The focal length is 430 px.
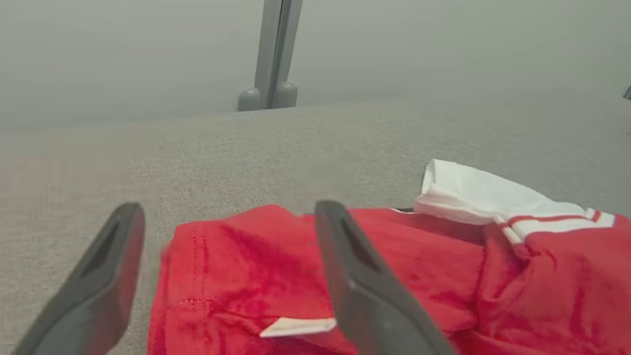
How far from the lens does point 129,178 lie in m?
0.302

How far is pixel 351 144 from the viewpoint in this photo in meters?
0.392

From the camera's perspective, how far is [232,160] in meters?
0.341

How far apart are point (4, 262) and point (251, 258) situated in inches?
5.71

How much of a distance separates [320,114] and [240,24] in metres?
0.292

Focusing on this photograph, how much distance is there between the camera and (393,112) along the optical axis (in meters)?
0.473

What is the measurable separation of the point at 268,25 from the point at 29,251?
1.753 ft

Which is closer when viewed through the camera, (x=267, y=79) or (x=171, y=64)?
(x=171, y=64)

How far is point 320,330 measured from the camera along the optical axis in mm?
179

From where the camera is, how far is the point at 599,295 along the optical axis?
0.220m

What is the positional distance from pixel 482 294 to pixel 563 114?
1.281 feet

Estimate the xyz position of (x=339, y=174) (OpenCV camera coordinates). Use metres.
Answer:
(0.018, -0.002, 0.347)

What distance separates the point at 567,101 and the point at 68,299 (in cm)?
61.9

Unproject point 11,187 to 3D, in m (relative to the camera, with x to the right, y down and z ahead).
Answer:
(-0.213, 0.007, 0.274)

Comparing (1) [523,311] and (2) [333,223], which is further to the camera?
(1) [523,311]

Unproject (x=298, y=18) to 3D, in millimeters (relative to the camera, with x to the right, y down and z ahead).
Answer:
(-28, -255, 699)

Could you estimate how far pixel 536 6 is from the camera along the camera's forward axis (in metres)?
0.896

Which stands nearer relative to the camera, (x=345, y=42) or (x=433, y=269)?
(x=433, y=269)

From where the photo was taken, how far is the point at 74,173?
0.299m

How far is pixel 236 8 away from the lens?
63.3cm

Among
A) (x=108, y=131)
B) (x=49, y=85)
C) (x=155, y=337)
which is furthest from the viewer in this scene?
(x=49, y=85)

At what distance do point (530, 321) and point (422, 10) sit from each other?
0.678 m

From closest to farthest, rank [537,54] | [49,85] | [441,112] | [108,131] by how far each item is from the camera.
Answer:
[108,131], [441,112], [49,85], [537,54]
